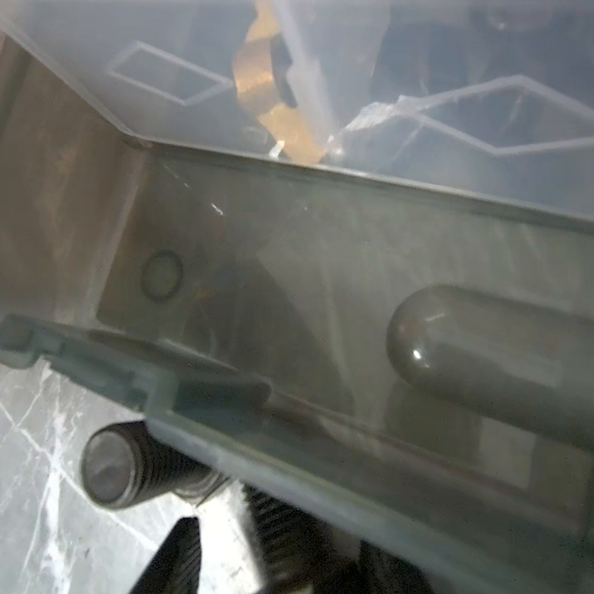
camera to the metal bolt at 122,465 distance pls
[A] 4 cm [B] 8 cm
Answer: [B] 8 cm
